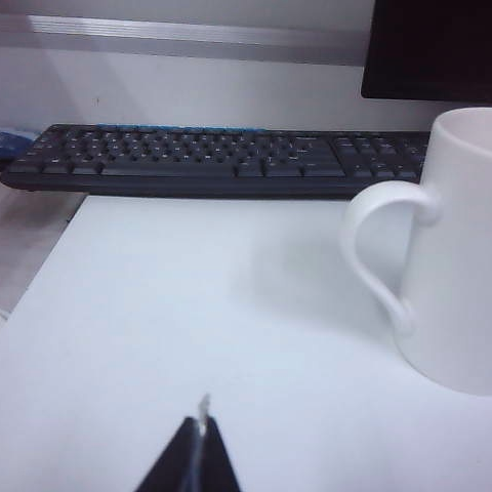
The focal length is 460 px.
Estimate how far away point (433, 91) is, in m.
0.404
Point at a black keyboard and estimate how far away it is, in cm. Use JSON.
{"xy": [100, 159], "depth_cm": 40.8}
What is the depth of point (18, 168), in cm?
38.9
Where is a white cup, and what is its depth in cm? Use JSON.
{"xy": [477, 308], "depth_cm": 20.8}
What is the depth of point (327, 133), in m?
0.490
